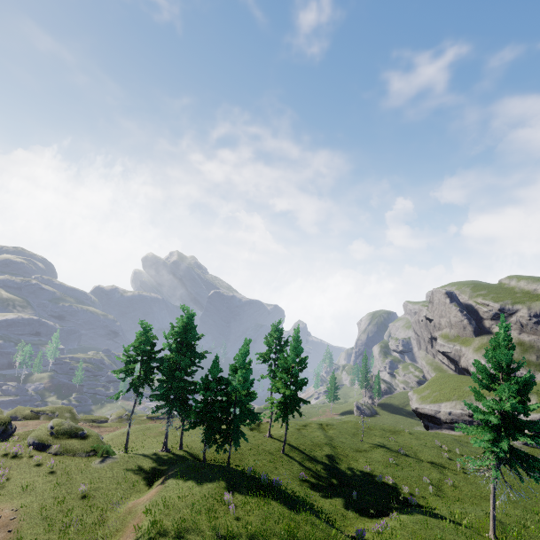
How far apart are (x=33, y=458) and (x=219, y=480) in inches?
613

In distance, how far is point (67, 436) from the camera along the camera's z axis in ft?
83.2

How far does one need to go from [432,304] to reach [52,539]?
3282 inches

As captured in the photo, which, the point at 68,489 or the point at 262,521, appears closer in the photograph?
the point at 262,521

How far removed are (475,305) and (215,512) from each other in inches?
2911

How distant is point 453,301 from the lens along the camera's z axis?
7029cm

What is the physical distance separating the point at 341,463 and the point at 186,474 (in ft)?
57.1

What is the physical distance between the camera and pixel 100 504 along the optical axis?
733 inches

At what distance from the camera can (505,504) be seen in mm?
24481

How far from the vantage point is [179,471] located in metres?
21.6

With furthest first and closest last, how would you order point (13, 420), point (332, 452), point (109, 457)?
point (13, 420), point (332, 452), point (109, 457)

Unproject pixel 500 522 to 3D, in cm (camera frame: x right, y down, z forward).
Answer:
(1815, 2003, 2189)

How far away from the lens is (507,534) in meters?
19.9

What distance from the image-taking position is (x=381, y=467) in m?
29.4

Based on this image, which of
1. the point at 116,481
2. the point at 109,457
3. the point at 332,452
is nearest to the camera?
the point at 116,481

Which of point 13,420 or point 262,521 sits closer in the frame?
point 262,521

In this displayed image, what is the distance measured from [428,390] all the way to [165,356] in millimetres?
51194

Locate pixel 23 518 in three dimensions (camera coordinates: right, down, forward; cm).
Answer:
(-1464, 1483, 1652)

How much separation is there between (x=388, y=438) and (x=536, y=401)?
79.6 ft

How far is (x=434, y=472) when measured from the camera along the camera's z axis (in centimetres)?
2967

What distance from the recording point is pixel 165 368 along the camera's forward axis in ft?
86.2

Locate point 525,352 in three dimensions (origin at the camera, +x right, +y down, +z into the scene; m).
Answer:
(51.27, 16.88, 56.58)

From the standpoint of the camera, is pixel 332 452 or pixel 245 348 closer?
pixel 245 348
